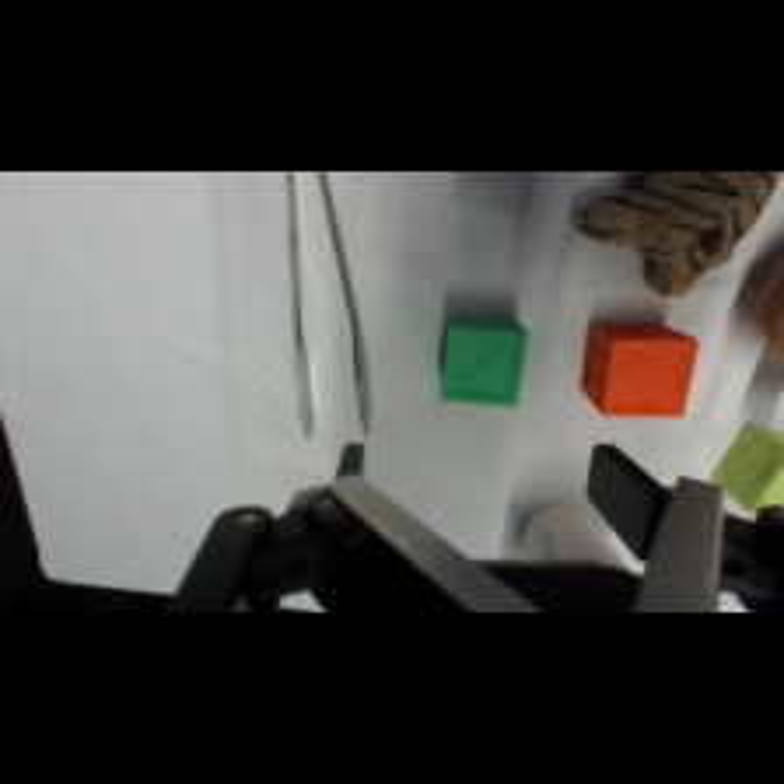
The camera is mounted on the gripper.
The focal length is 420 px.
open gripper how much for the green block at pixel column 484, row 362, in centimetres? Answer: 5.6cm
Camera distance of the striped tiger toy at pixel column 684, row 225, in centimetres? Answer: 23.9cm
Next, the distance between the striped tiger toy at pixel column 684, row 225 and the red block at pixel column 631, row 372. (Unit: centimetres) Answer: 9.5cm
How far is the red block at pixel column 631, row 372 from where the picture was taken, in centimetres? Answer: 28.9cm
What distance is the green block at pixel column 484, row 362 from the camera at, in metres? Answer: 0.298m
